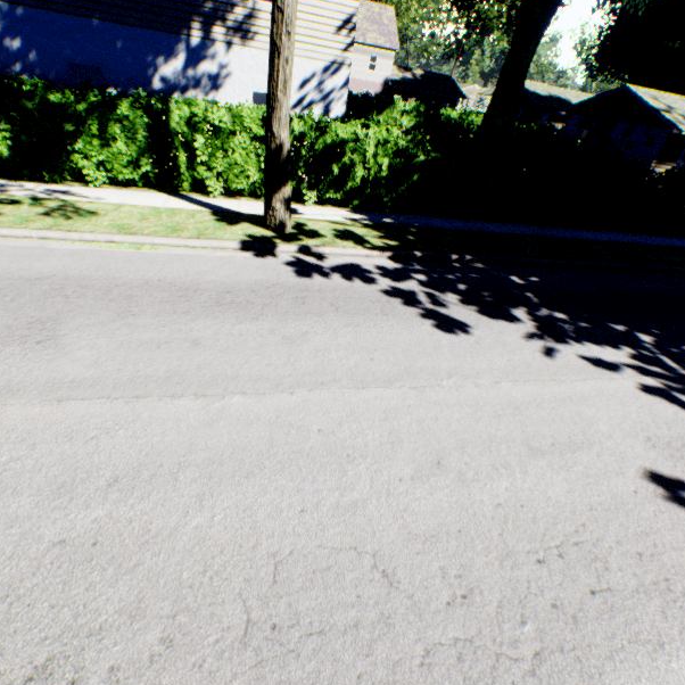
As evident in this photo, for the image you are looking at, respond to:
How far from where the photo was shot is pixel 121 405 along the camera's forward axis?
3.90m

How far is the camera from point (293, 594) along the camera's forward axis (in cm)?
271

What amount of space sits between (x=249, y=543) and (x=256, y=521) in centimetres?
19

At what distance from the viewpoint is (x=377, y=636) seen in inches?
101

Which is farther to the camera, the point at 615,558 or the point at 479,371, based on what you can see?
the point at 479,371

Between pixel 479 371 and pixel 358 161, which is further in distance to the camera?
pixel 358 161

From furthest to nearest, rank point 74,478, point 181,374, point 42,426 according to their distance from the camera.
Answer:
point 181,374 → point 42,426 → point 74,478

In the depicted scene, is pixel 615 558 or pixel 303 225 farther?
pixel 303 225

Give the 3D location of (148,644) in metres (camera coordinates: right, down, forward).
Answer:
(-1.28, 2.00, 2.34)

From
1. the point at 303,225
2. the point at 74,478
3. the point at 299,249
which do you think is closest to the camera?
the point at 74,478

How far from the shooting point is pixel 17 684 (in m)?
2.11

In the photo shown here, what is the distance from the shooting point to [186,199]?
952 cm

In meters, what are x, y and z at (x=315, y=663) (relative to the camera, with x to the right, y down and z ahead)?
(-0.18, 2.16, 2.40)

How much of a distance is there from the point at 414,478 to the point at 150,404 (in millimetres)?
2953

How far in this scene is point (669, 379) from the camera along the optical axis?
599cm

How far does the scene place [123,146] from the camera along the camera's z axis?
8.93 meters

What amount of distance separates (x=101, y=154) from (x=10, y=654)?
1029 cm

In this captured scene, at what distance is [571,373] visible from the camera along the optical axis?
18.7ft

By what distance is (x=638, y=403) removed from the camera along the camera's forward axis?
534cm

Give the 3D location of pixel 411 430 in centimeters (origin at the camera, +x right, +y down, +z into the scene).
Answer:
(80, 103, 424)

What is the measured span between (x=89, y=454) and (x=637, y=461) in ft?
19.8

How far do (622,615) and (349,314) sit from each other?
4.73m

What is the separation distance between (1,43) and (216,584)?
14.5 metres
